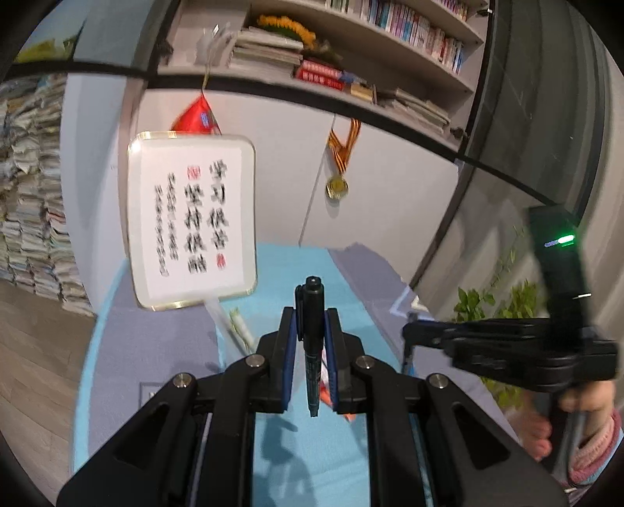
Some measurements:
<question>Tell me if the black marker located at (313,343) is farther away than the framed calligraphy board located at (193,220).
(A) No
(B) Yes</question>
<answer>A</answer>
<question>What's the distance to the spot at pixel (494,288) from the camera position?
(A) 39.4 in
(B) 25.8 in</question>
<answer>B</answer>
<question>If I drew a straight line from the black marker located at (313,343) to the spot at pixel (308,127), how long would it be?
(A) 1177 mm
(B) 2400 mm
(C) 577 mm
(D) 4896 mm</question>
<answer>C</answer>
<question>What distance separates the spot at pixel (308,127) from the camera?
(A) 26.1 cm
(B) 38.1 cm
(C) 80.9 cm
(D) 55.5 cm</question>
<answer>D</answer>
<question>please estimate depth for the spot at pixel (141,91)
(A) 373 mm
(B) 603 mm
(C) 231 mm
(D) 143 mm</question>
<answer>A</answer>
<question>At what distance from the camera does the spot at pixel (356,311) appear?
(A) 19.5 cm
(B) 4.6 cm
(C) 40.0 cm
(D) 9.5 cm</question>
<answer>C</answer>
